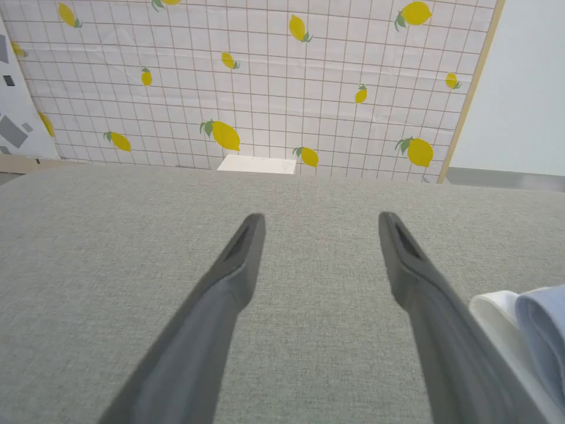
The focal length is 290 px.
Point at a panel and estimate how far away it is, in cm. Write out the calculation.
Position in the image: (264, 88)
Edge pixels: (30, 91), (469, 91)
Size in pixels = 469 - 30 = 439 px
Physical size ~ 126.0 cm
Distance from the camera = focal length * physical size / size in pixels = 290 * 126.0 / 439 = 83.2 cm
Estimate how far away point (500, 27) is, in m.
0.831
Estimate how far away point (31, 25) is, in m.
0.711
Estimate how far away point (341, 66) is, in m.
0.749
